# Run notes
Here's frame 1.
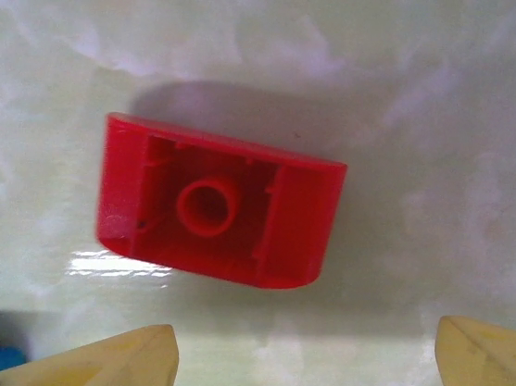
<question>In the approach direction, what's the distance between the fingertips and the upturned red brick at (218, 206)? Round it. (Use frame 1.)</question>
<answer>2 centimetres</answer>
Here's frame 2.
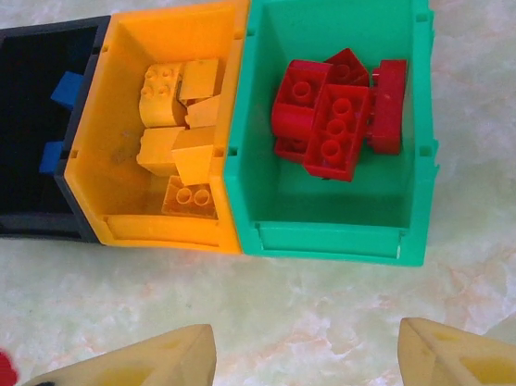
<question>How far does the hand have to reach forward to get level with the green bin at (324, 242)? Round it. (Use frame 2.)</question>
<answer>13 centimetres</answer>
